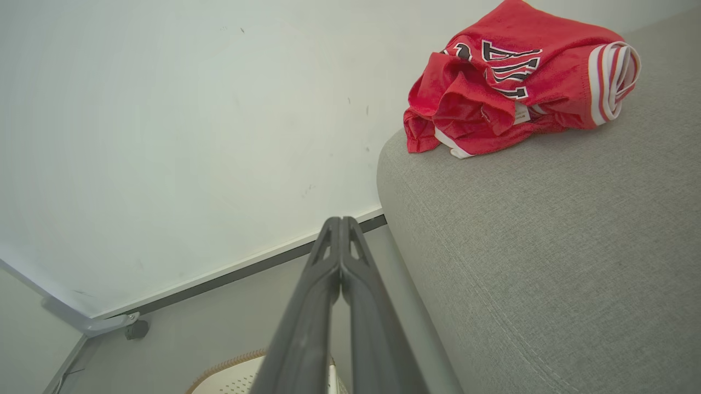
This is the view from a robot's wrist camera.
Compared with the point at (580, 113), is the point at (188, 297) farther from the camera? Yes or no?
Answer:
yes
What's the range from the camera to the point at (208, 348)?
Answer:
28.2 inches
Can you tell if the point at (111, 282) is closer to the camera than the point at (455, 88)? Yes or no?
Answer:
no
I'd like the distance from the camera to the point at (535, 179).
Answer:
10.4 inches
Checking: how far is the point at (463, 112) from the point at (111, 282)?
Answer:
43.2 inches
